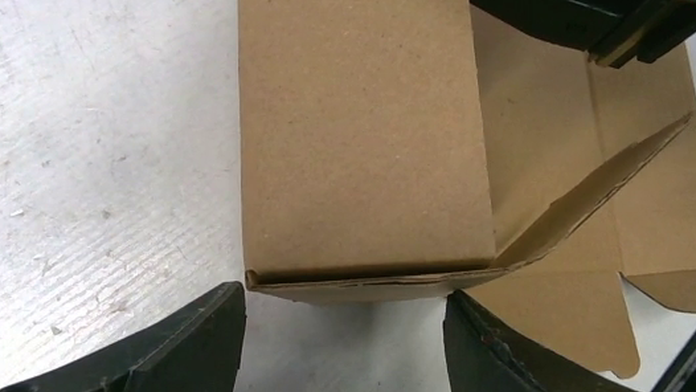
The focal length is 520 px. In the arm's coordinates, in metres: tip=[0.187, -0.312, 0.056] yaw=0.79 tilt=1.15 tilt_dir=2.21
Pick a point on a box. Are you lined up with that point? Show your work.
Box: pixel (413, 167)
Spot straight below the gripper: (342, 298)
Gap right in the picture ≈ -0.001 m
Gap up in the picture ≈ 0.021 m
Picture right, in the arm's axes = (cos(yaw), sin(yaw)) = (cos(0.79), sin(0.79)) = (0.704, 0.710)
Picture up, in the arm's axes = (-sin(yaw), cos(yaw)) = (-0.710, 0.704)
Move = gap right · picture right + gap up · picture up = -0.001 · (0.704, 0.710) + 0.021 · (-0.710, 0.704) = (-0.016, 0.014) m
Target = tip + move = (0.187, -0.312) + (-0.016, 0.014) = (0.171, -0.298) m
Distance to move = √((-0.016)² + 0.014²) = 0.021 m
Lined up (within 0.02 m)? 0.021 ≥ 0.02, so no
